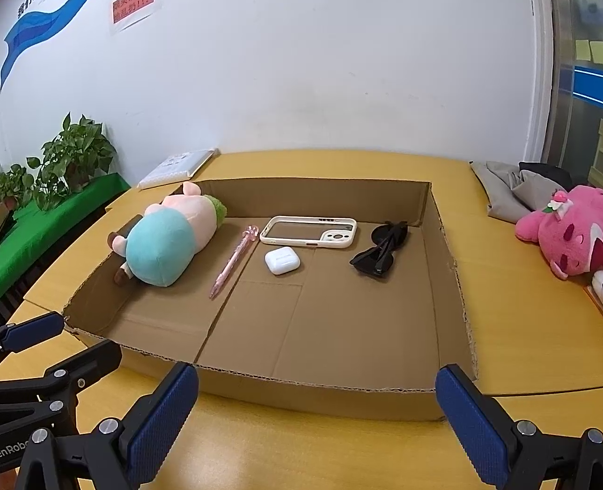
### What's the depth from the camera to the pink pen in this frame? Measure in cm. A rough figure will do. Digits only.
40

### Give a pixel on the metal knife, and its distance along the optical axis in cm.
not in this picture

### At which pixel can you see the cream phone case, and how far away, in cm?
(309, 231), 47 cm

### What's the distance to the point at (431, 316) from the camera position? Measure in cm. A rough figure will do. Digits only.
30

